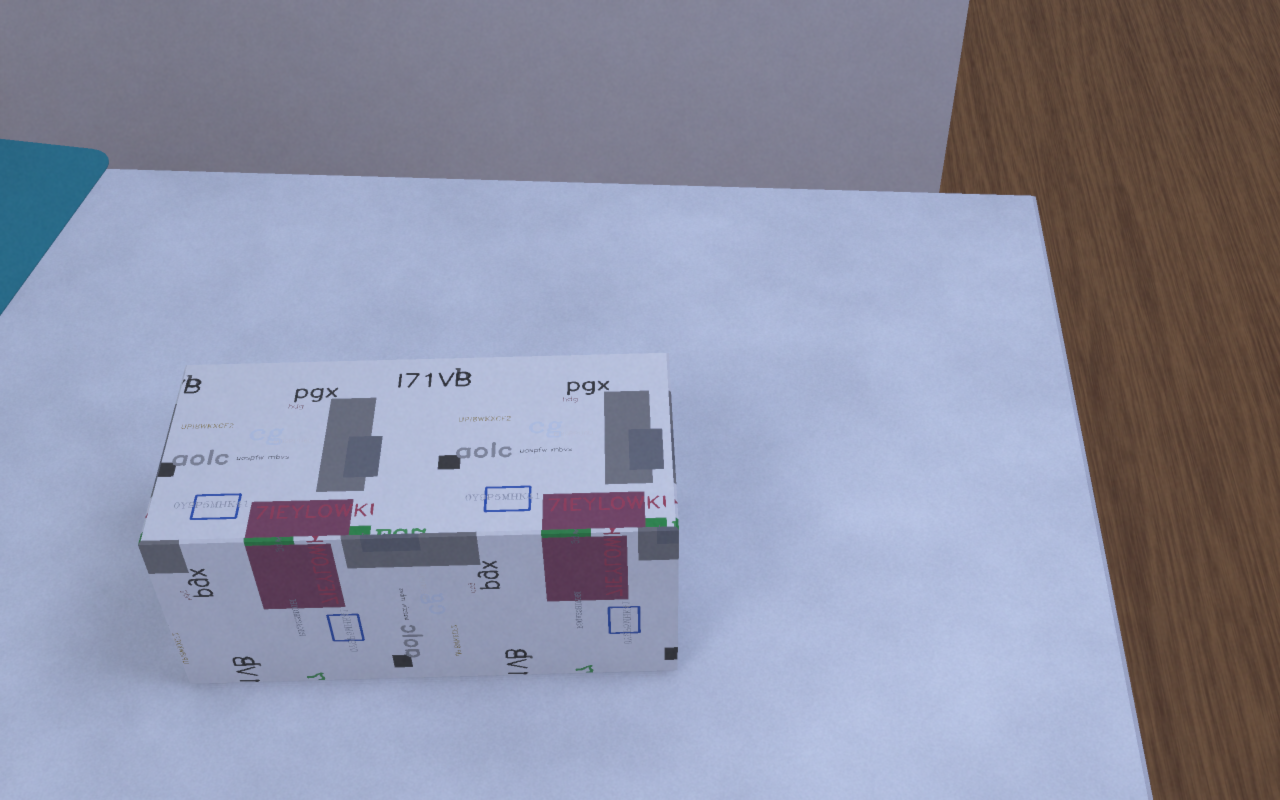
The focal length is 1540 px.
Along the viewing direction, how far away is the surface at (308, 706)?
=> Estimated at 44.7 centimeters.
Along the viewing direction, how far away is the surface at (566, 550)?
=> Estimated at 41.4 centimeters.
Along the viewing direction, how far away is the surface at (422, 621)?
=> Estimated at 43.4 centimeters.
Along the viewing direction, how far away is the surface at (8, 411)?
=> Estimated at 53.5 centimeters.
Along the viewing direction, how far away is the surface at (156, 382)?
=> Estimated at 54.4 centimeters.
